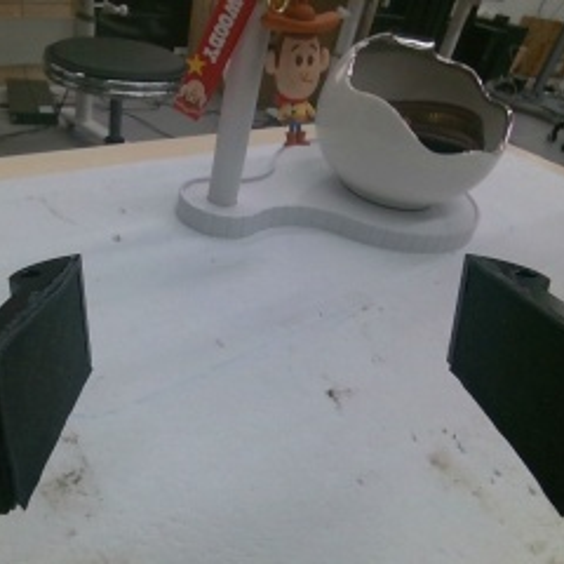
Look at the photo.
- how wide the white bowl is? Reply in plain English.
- 12.4 cm wide.
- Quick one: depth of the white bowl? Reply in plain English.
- It's about 32.9 cm away.
